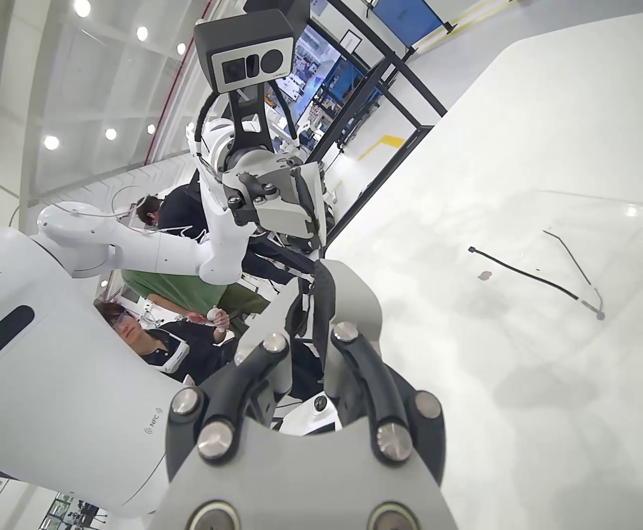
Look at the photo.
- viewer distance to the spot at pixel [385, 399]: 63 millimetres
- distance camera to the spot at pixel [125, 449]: 317 millimetres
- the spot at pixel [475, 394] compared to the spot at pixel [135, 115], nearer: the spot at pixel [475, 394]
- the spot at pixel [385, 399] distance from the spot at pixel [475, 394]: 195 millimetres
